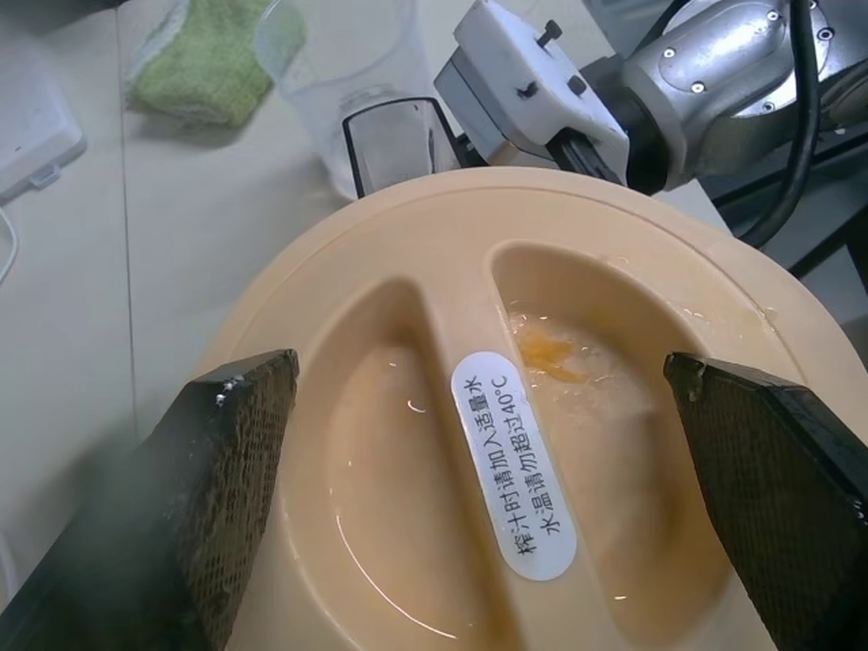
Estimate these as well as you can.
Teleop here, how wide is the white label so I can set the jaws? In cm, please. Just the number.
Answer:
1.2
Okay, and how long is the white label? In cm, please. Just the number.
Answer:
3.9
